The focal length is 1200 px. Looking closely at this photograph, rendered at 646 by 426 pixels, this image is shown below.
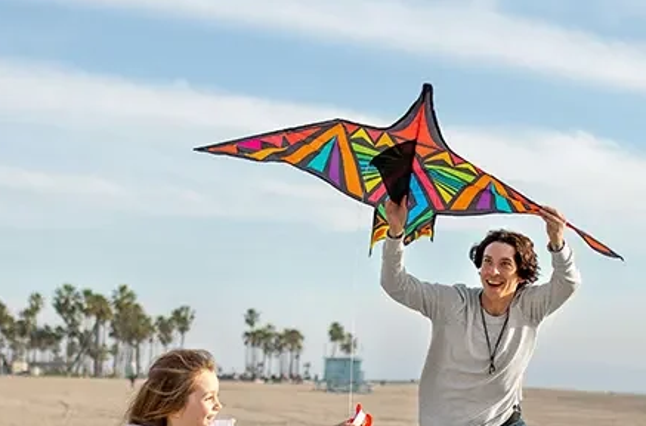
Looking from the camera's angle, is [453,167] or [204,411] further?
[453,167]

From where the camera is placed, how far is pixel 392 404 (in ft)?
170

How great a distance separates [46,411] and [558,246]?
2979 centimetres

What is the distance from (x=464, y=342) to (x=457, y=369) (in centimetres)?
13

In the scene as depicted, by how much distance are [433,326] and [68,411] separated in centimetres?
3027

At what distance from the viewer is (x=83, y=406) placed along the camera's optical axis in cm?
3962

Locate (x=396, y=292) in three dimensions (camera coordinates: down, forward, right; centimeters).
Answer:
(37, 555, 34)

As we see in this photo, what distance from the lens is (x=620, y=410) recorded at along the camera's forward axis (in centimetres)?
4609

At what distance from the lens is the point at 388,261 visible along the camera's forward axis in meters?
5.55

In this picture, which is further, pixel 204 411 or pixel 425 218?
pixel 425 218

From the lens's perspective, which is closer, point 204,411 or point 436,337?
point 204,411

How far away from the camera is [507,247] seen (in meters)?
5.47

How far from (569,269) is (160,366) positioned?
6.73 ft

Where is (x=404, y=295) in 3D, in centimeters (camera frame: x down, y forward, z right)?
(38, 555, 38)

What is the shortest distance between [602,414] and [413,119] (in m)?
36.9

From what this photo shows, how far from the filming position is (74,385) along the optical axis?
71.5m

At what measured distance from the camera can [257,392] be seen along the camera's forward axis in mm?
68668

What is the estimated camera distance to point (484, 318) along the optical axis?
5411 mm

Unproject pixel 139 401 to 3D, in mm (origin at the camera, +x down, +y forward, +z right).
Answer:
(696, 4398, -675)

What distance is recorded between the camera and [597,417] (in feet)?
125

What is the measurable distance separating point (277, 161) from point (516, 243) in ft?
4.17
